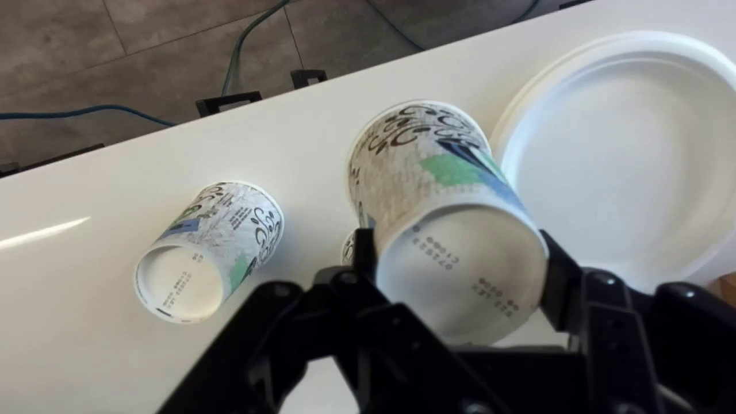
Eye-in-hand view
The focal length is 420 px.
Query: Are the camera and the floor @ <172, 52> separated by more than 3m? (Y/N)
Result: N
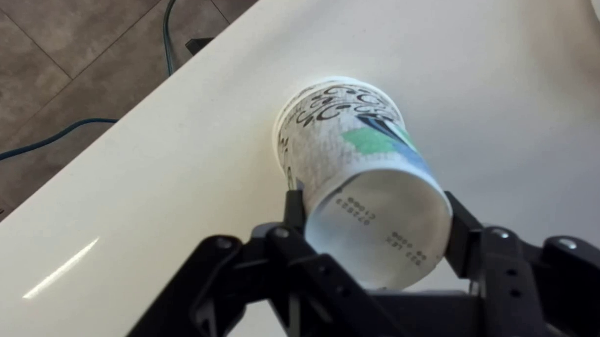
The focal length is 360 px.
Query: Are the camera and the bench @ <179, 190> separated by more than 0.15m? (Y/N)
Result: Y
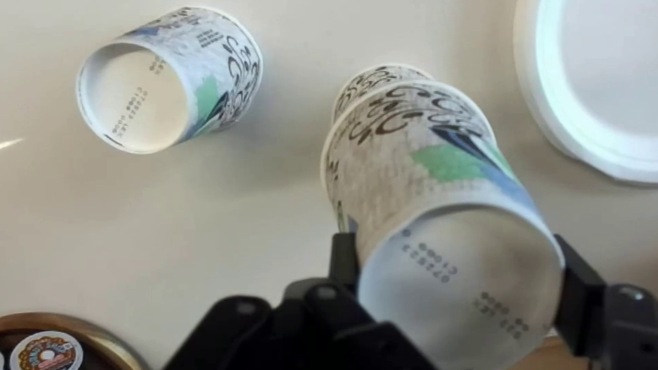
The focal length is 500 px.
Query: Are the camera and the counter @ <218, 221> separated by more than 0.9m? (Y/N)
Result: N
